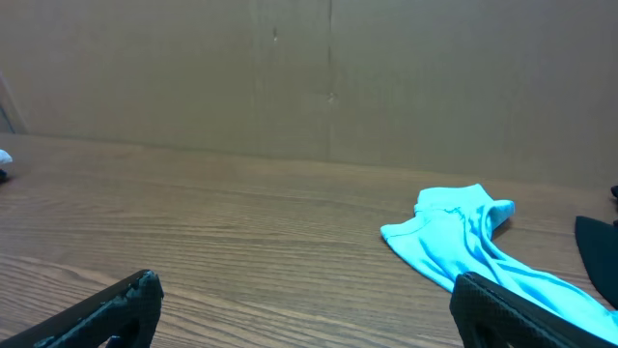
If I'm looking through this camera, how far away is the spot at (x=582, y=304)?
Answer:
29.8cm
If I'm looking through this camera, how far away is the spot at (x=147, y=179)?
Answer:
57.8cm
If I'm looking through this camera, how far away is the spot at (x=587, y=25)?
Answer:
45.1cm
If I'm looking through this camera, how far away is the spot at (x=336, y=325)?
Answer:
29.7cm
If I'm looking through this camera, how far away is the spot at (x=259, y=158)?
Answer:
66.8cm
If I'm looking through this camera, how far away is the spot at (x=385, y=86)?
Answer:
55.5cm
